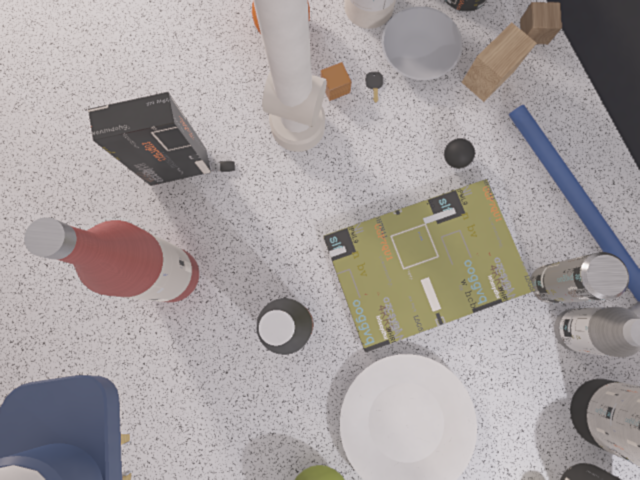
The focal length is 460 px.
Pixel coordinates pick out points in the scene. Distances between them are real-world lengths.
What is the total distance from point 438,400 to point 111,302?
1.513 ft

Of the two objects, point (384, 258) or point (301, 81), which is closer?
point (301, 81)

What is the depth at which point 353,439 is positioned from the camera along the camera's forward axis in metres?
0.590

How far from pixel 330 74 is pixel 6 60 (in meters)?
0.491

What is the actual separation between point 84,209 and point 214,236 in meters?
0.191

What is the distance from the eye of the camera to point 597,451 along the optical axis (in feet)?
1.970

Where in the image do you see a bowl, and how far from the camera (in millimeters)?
(422, 43), 695 millimeters

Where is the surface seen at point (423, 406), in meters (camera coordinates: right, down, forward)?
(0.136, 0.219, 0.606)

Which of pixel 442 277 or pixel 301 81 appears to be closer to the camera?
pixel 301 81

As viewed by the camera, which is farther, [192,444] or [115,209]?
[115,209]

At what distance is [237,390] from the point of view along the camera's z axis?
2.012 feet

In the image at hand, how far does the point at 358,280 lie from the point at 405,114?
0.258 meters

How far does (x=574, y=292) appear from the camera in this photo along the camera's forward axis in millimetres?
533

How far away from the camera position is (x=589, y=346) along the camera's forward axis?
55.5cm

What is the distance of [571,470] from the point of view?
584 millimetres

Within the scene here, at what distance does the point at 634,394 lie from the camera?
0.517 meters

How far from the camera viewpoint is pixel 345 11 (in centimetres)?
70.5

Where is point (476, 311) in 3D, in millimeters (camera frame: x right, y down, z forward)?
(209, 96, 615)

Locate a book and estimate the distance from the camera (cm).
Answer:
(427,265), 62.5 cm
